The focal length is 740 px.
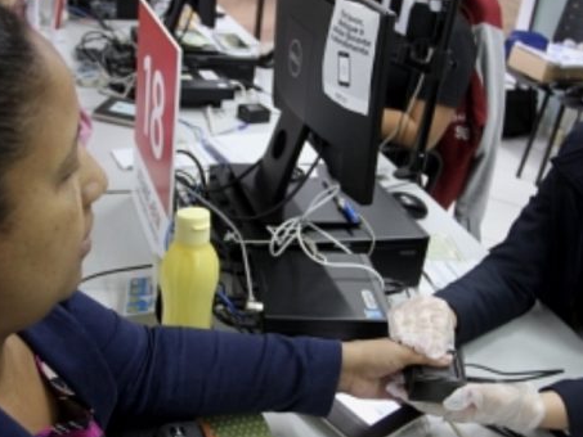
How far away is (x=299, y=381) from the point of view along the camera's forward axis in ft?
3.22

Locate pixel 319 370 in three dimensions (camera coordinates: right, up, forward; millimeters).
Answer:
(38, -203, 995)

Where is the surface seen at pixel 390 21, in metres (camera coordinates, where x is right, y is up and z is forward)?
(0.14, 0.28, 1.06)

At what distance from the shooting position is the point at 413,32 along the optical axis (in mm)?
1549

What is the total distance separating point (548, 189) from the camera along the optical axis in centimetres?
136

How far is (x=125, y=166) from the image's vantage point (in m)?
1.70

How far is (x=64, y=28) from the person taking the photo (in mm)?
2702

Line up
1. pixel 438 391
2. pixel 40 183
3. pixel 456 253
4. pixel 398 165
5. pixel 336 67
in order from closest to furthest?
pixel 40 183 → pixel 438 391 → pixel 336 67 → pixel 456 253 → pixel 398 165

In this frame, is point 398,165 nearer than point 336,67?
No

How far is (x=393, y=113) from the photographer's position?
80.2 inches

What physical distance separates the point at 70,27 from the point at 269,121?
1104 mm

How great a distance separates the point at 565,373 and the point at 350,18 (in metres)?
0.65

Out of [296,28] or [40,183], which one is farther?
[296,28]

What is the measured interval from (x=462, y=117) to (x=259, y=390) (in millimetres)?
1375

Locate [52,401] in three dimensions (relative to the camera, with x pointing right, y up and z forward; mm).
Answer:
(-282, -216, 881)

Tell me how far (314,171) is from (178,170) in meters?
0.30

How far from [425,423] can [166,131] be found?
55 centimetres

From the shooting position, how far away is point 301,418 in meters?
1.02

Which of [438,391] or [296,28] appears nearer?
[438,391]

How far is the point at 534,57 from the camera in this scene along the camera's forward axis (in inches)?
150

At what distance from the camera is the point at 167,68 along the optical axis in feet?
3.46

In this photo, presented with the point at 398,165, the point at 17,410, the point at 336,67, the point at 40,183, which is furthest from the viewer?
the point at 398,165

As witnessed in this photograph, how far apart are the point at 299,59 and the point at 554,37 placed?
337cm
